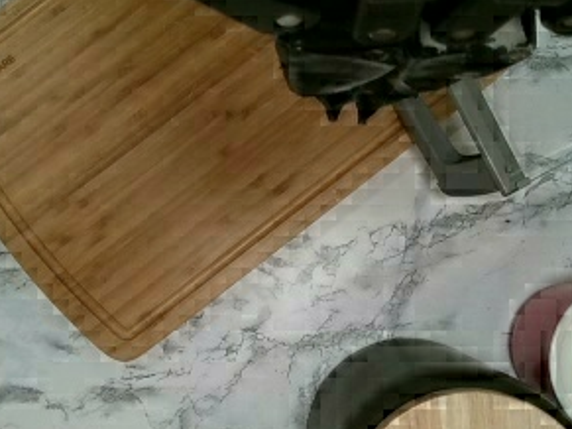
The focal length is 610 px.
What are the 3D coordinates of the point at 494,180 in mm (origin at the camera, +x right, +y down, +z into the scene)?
(140, -23, 422)

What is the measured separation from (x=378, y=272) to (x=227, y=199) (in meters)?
0.135

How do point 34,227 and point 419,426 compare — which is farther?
point 34,227

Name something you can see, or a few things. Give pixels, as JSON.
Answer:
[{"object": "handle", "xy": [466, 140]}]

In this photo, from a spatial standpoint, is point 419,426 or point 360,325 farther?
point 360,325

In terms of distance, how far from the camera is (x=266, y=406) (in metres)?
0.485

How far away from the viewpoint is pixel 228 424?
483 millimetres

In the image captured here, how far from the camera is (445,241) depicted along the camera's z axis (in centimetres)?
50.0

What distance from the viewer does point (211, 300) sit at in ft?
1.559

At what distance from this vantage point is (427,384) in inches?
13.58

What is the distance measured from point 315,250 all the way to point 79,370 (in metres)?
0.214

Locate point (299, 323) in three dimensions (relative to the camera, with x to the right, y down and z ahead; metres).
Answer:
(0.011, 0.088, 0.490)

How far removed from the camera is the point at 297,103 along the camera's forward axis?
48.4 cm

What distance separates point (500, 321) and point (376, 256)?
0.109m

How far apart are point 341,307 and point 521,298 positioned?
5.64 inches

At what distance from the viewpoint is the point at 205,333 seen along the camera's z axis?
488 mm

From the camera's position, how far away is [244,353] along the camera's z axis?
487 mm
